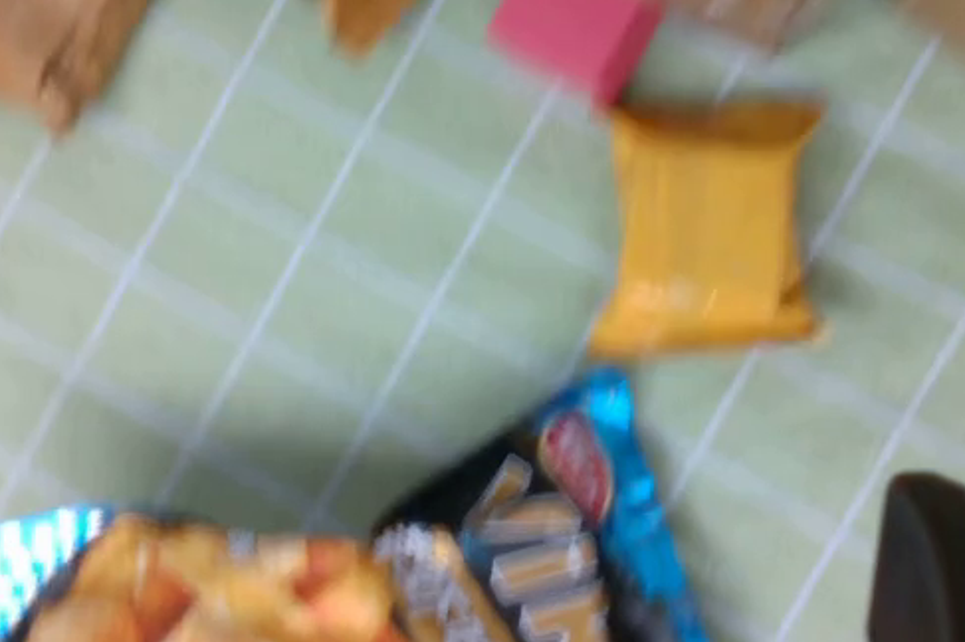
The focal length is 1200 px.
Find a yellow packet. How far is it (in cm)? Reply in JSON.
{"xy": [708, 224], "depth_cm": 34.4}
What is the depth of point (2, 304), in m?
0.415
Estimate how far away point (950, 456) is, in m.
0.369
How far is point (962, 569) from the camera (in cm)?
9.4
